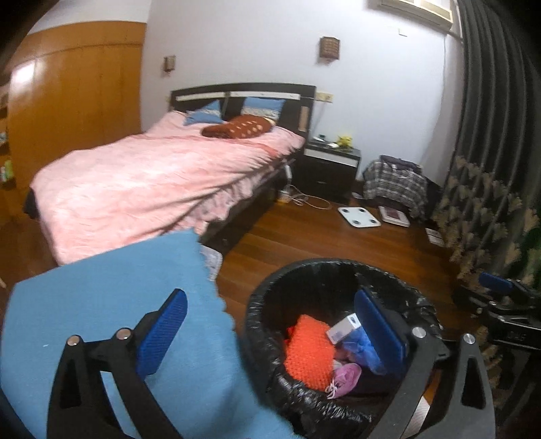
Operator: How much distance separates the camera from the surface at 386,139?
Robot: ~162 centimetres.
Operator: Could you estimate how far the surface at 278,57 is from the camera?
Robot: ~157 centimetres.
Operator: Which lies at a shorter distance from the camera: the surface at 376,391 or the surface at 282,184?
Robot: The surface at 376,391.
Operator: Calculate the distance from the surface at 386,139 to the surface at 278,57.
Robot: ~137 centimetres.
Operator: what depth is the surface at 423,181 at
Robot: ~148 centimetres.
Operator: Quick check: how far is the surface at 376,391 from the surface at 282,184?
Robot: ~157 centimetres.
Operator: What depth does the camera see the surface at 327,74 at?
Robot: ~153 centimetres.
